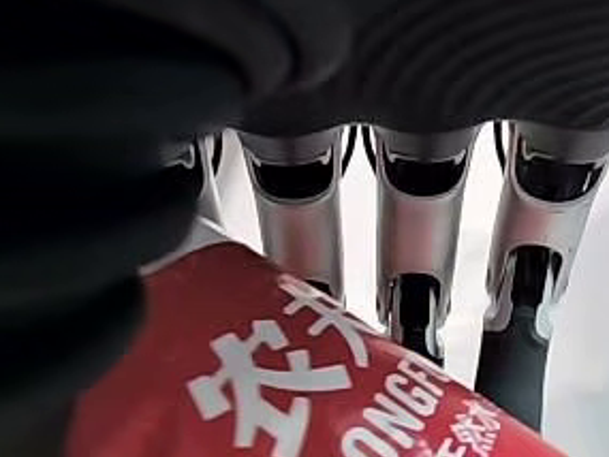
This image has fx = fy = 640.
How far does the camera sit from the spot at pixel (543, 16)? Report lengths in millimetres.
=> Maybe 67 mm.
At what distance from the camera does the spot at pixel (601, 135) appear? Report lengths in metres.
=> 0.098 m, roughly.
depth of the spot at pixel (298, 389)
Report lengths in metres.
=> Estimated at 0.080 m.
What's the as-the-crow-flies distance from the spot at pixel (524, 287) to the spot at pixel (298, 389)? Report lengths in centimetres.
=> Roughly 6.8 cm.
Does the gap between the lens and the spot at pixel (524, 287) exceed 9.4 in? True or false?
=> False.
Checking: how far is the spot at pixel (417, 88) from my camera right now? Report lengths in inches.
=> Approximately 3.4 in.
